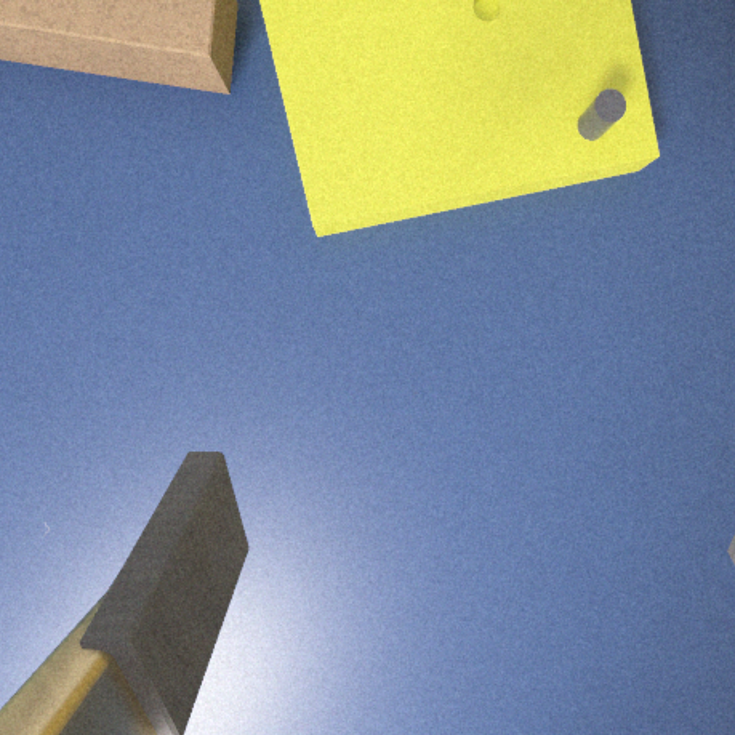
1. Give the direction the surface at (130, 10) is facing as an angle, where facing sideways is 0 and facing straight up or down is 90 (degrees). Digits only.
90
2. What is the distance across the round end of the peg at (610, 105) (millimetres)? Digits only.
13
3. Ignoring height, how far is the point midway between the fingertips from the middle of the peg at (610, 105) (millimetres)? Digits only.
140
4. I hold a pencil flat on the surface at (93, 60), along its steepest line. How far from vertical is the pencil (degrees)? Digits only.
0
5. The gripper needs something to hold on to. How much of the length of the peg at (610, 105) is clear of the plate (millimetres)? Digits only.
18
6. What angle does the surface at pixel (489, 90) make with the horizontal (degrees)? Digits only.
0
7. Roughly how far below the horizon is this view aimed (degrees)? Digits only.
89
